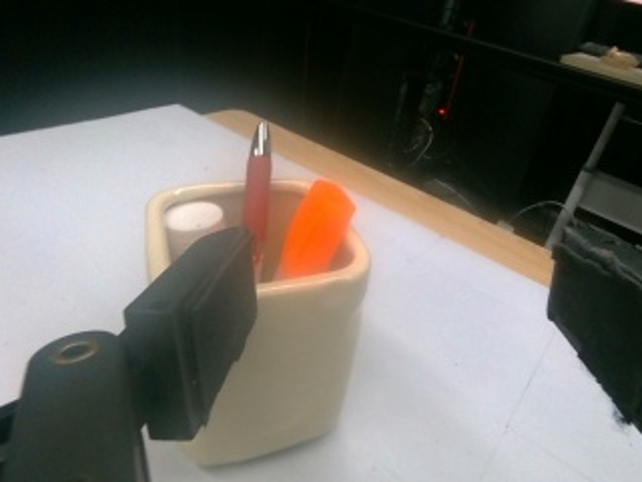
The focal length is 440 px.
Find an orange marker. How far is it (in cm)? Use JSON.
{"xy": [326, 209], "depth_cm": 17.3}
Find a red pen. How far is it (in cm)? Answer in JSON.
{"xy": [257, 171], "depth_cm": 19.5}
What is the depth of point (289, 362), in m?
0.170
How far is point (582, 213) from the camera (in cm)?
161.1
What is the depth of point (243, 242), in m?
0.093
